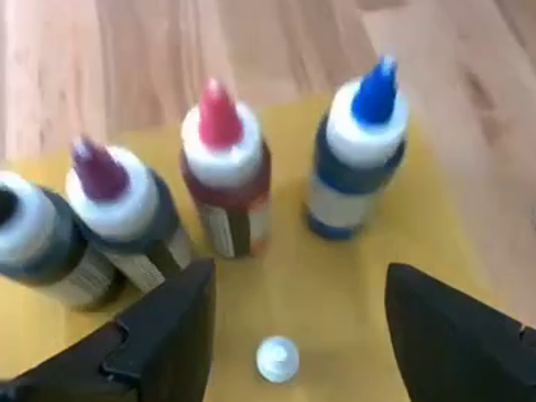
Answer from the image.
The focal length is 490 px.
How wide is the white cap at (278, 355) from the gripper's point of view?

Around 1.6 cm.

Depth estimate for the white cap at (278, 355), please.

Around 19.0 cm.

